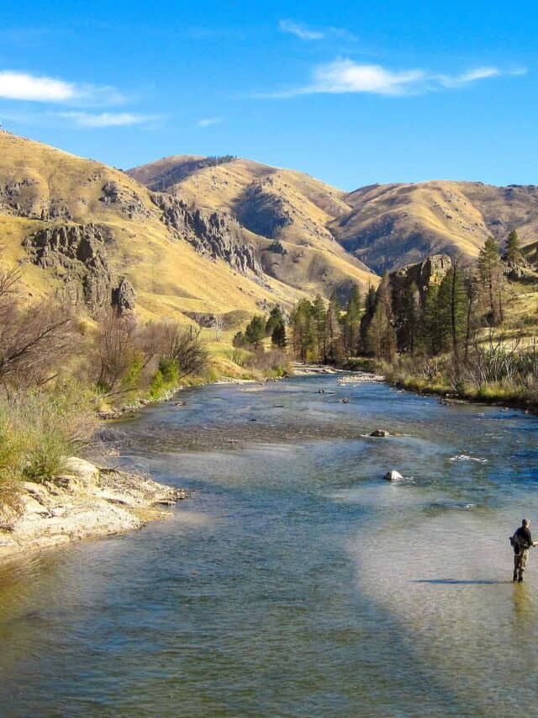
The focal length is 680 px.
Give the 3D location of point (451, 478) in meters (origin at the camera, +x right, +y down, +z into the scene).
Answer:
(7.23, 4.72, 26.92)

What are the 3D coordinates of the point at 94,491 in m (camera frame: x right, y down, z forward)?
(-5.50, 4.16, 21.47)

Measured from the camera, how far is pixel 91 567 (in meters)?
16.3

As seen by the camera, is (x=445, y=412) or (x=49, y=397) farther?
(x=445, y=412)

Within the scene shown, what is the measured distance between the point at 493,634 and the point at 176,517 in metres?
10.7

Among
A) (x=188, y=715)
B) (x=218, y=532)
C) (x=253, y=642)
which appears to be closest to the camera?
(x=188, y=715)

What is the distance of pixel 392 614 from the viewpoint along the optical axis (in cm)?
1391

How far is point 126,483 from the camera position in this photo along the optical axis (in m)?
24.0

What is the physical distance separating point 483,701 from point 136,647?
19.5 ft

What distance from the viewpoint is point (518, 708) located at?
1036 cm

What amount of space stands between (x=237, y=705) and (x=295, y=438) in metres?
27.6

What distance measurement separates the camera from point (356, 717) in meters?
10.1

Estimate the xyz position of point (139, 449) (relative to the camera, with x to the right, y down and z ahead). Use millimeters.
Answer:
(-6310, 4370, 33094)

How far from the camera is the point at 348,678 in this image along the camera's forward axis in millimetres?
11219

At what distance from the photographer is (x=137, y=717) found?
32.9 ft

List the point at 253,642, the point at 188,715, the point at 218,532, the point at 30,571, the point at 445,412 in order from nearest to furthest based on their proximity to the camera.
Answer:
the point at 188,715 < the point at 253,642 < the point at 30,571 < the point at 218,532 < the point at 445,412

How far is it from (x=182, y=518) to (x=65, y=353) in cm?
1260

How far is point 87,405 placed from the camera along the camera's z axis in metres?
27.1

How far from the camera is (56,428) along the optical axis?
21.5 m

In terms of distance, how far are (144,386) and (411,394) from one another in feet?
88.3

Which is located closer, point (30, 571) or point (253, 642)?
point (253, 642)

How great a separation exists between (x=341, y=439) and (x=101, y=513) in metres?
19.7

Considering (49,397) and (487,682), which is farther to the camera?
(49,397)
